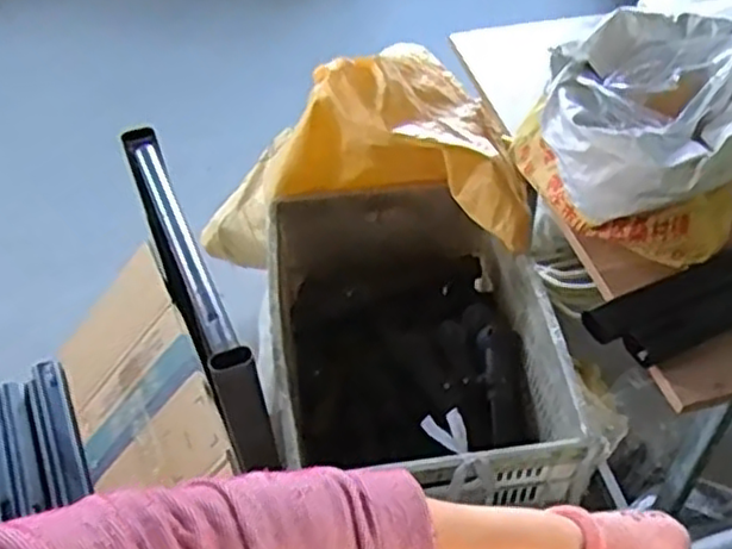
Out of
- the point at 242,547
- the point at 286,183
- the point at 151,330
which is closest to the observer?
the point at 242,547

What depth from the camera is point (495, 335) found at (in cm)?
154.3

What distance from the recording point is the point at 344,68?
1.390 metres

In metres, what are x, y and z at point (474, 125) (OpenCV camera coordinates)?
(0.206, -0.280, 1.489)

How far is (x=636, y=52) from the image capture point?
876mm

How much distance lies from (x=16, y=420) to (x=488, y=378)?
0.867m

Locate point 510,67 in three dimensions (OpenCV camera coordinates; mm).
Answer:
(248, -354, 1354)

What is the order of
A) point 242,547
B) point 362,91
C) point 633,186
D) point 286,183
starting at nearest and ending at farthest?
1. point 242,547
2. point 633,186
3. point 362,91
4. point 286,183

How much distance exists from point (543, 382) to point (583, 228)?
1.648ft

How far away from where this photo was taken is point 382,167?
1.511 m

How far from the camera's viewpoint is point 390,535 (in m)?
0.341

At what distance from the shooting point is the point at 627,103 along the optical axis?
2.763 ft

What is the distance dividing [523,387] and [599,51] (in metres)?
0.749

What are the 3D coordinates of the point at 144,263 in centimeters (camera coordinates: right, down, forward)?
(-36.0, -1.6, 131.0)

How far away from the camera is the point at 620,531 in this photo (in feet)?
1.289

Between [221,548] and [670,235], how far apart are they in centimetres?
75.6

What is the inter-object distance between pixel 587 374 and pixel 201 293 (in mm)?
1048

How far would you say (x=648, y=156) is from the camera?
0.811 metres

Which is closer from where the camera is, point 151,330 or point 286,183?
point 151,330

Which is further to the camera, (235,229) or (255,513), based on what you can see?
(235,229)

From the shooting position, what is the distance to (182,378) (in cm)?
114.9

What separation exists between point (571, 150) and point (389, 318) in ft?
2.347
